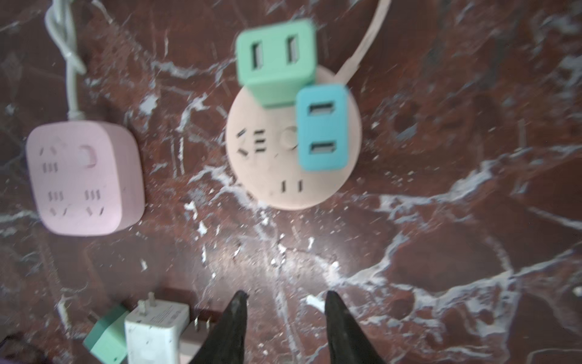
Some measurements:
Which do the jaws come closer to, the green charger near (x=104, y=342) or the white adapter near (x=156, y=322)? white adapter
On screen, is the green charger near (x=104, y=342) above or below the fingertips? below
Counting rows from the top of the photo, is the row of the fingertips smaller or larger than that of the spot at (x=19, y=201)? larger
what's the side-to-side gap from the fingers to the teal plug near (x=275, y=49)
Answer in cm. 0.2 left
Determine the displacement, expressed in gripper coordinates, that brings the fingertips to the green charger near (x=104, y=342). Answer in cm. 18.5 left, 14.6 down, 6.1 forward
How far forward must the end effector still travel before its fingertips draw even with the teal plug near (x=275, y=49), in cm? 5.7
